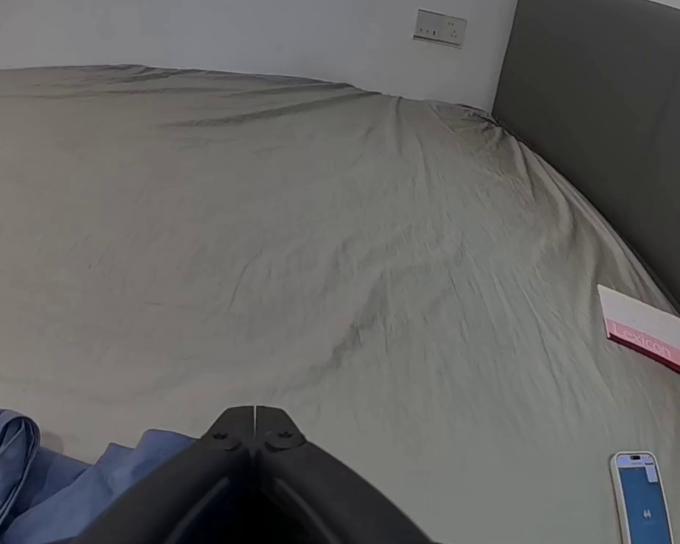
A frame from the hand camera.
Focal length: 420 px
Is it more than 0.9 m from the camera to point <146, 321>? True or false?
false

Which one is more in the foreground, point <593, 140> or point <225, 203>? Reply in plain English.
Of point <225, 203> and point <593, 140>, the one nearer the lens is point <225, 203>.

Tell me how far into the scene point <438, 526> sits, measured from the camera. Reply in plain English.
The scene depth at point <438, 526> is 0.323 m.

